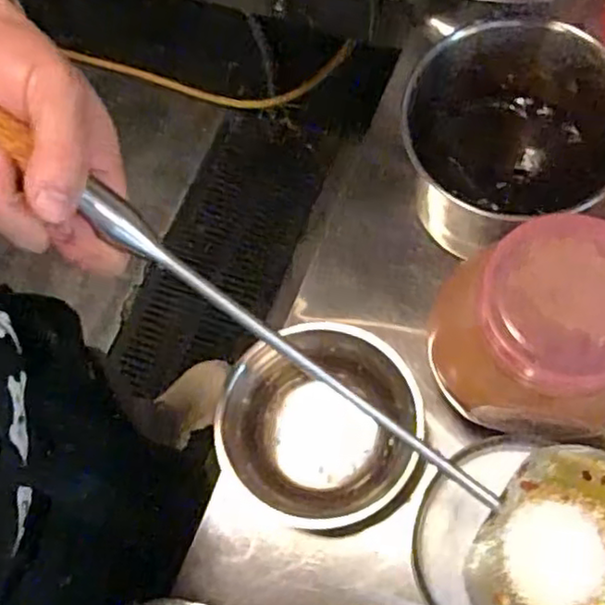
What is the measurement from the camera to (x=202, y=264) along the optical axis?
134.6 centimetres

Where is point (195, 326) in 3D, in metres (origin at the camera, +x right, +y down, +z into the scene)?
(-0.212, 0.054, 1.390)

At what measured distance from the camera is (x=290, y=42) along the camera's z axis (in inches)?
41.62

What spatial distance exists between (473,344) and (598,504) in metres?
0.147

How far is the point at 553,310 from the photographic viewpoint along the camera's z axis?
41.2 cm

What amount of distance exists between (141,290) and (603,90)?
100.3 centimetres

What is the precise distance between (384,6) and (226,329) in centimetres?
72.7

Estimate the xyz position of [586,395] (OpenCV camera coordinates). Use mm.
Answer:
(189, 62, 424)

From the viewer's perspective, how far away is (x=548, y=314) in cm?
41.3

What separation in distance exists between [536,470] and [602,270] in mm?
133

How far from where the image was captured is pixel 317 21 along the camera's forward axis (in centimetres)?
97.6

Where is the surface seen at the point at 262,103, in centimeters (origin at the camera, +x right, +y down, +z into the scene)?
(-7.1, -37.9, 133.5)

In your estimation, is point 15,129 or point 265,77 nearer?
point 15,129

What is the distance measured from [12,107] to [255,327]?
0.455 ft

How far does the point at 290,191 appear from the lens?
4.320 feet

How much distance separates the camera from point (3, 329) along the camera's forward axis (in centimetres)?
36.3

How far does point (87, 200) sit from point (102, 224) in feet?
0.038

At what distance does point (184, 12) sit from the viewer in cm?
113.2

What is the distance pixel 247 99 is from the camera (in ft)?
4.395
